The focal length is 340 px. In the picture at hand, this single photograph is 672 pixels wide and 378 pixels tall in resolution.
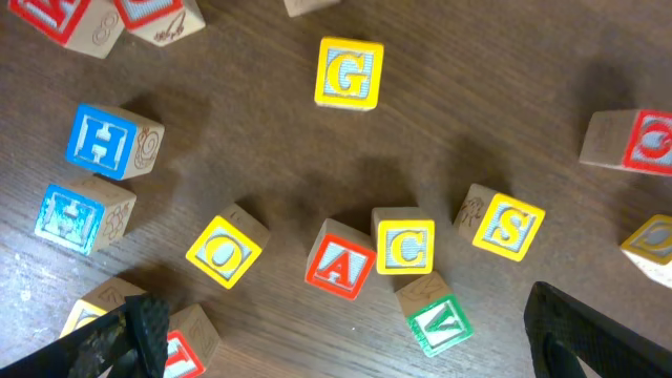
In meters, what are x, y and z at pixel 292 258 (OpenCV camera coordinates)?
(-0.027, 0.043, 0.212)

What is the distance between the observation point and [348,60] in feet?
0.532

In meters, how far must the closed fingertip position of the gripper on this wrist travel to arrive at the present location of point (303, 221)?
0.115

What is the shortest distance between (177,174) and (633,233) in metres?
0.284

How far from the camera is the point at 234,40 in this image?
0.621 ft

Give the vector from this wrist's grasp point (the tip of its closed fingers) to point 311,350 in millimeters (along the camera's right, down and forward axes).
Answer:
(-16, 72, 128)

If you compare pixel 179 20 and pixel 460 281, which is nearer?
pixel 179 20

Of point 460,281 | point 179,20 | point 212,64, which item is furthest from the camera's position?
point 460,281

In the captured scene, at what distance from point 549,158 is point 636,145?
0.133ft

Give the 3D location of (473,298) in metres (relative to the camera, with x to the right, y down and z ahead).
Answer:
(0.088, 0.070, 0.219)

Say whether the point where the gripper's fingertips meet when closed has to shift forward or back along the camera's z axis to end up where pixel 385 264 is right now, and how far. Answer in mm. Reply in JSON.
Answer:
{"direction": "forward", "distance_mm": 86}

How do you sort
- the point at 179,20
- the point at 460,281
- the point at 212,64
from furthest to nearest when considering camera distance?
the point at 460,281 > the point at 212,64 > the point at 179,20

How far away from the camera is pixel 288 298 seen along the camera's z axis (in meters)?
0.216

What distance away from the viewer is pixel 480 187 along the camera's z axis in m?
0.194

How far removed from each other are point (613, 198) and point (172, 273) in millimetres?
278

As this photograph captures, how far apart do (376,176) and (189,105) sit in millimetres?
116

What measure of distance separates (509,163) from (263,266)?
163mm

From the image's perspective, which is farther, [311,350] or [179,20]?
[311,350]

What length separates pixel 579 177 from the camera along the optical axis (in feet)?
0.679

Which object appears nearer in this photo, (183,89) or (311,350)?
(183,89)

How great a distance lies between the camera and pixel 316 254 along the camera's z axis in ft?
0.590

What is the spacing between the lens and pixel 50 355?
0.063 meters

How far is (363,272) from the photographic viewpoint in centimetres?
18.2

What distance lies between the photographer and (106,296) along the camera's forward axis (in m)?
0.192

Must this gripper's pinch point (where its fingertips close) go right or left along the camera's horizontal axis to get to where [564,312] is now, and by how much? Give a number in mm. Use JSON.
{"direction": "right", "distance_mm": 52}

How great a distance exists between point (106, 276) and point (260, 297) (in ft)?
0.318

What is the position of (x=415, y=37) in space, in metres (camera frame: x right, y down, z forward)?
(0.044, -0.086, 0.191)
